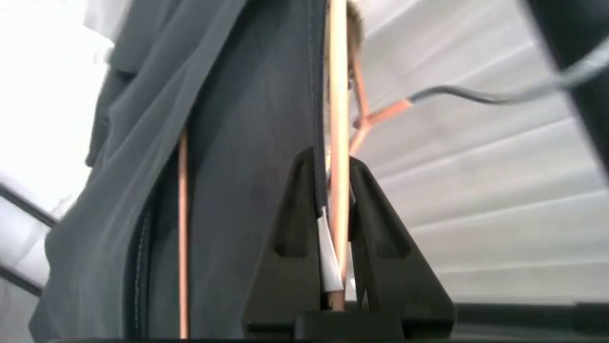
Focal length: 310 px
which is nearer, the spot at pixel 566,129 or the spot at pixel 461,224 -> The spot at pixel 566,129
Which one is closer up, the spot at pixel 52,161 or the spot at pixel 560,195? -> The spot at pixel 560,195
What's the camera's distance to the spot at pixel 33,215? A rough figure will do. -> 81 cm
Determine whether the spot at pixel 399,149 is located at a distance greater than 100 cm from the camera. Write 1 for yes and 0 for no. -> 0
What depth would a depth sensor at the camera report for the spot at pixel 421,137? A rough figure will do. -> 79 cm
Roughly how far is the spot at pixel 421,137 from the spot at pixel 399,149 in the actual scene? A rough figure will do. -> 7 cm
